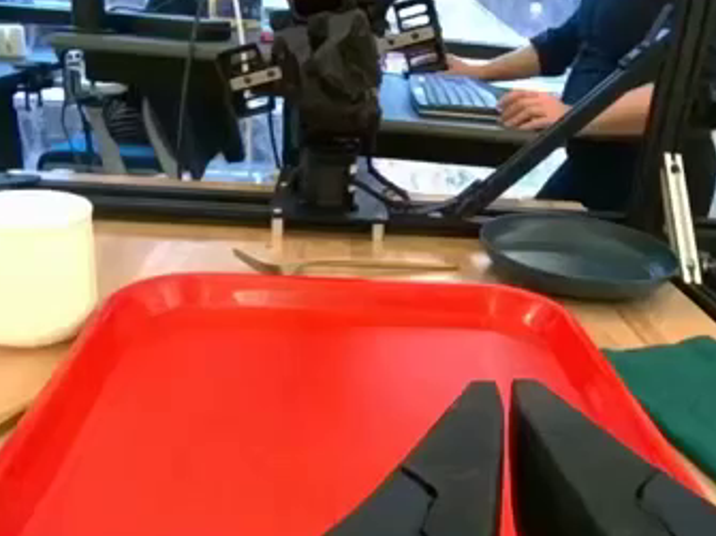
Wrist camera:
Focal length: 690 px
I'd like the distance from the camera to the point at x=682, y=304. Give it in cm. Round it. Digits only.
65
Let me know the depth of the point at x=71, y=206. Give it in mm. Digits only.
508
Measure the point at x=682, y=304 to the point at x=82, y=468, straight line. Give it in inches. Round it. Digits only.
21
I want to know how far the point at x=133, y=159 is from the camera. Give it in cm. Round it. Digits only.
248
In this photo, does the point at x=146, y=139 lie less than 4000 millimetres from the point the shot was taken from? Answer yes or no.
Yes.
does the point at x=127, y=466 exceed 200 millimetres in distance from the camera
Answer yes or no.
Yes.
